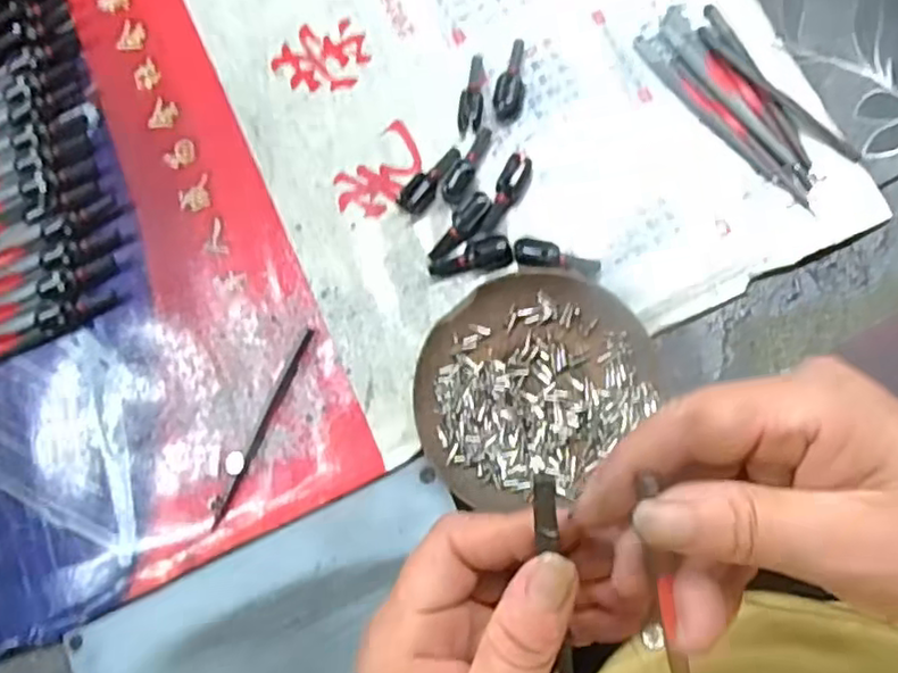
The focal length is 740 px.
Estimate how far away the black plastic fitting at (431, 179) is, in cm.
38.3
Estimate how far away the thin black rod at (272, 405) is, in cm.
36.9
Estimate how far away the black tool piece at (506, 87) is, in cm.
38.7
